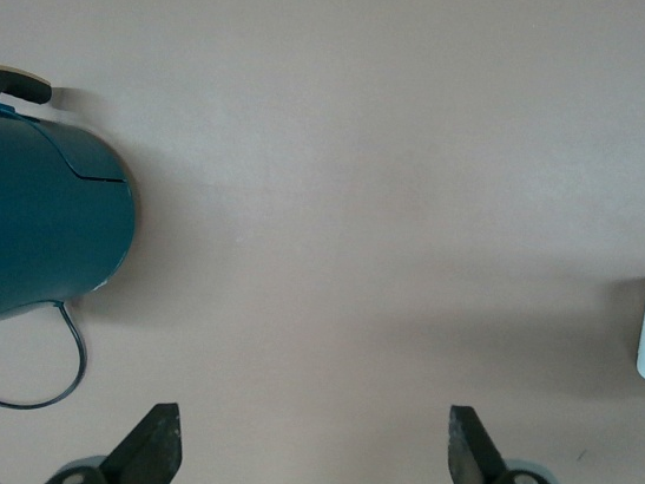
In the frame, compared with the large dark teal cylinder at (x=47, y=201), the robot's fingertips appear lower.
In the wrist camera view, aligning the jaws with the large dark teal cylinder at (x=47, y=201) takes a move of 27 centimeters left and 10 centimeters up.
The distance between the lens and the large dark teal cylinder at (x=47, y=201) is 43 centimeters.
